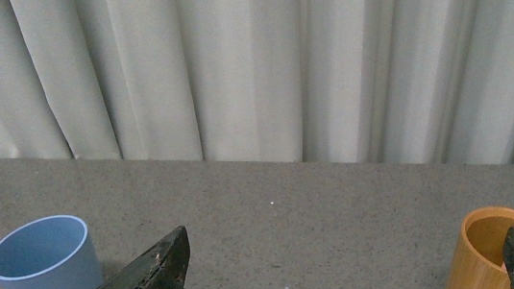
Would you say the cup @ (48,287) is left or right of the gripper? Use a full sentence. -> To bring the tool in line with the cup @ (48,287), nudge it left.
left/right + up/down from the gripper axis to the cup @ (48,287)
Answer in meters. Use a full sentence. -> To line the gripper up with the cup @ (48,287) in its own frame, it should move 0.231 m to the left and 0.195 m down.
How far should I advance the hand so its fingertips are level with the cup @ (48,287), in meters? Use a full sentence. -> The forward distance from the fingertips along the approach axis to the cup @ (48,287) is 0.146 m.
